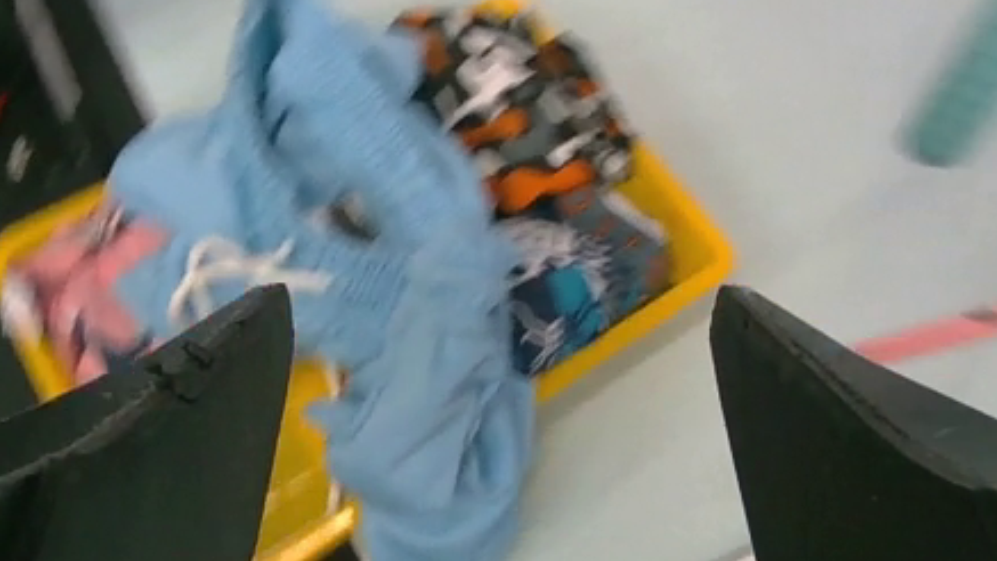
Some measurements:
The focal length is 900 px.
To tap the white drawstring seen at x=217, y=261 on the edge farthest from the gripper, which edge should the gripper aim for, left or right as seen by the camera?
left
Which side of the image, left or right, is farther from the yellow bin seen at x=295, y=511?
right
